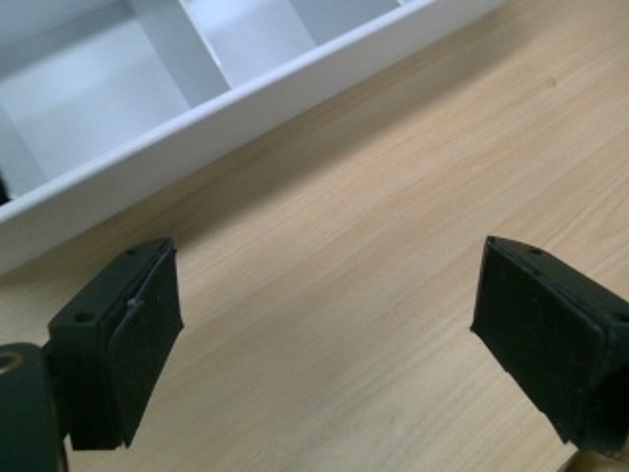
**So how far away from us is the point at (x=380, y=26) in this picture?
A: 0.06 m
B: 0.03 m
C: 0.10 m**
C

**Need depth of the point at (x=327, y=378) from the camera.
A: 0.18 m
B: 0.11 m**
A

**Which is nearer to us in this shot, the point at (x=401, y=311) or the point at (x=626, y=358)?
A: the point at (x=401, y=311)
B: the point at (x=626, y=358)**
B

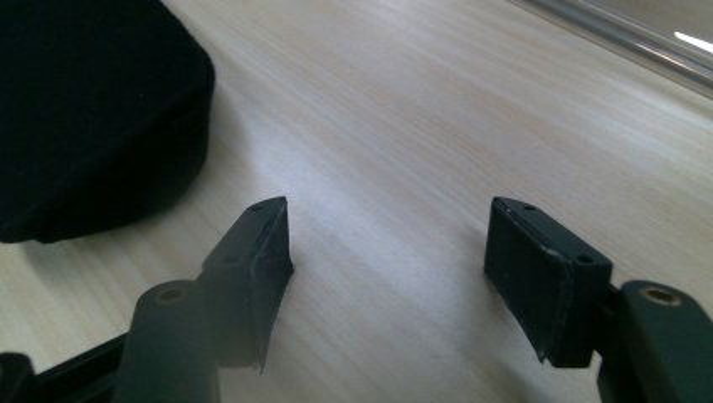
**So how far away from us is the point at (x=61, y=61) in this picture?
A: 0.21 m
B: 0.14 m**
B

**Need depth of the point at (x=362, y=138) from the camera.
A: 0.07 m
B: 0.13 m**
B

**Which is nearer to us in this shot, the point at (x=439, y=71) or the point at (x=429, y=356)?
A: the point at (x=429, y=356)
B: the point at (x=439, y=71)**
A

